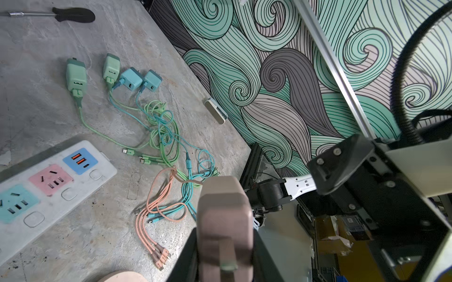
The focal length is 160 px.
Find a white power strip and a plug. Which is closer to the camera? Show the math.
White power strip: pixel (40, 195), depth ~ 22.0 cm
Plug: pixel (112, 65), depth ~ 36.4 cm
Comparison: 22.0 < 36.4
Closer to the camera: white power strip
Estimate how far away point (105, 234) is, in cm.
27.3
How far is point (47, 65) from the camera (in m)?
0.312
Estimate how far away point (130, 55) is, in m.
0.462
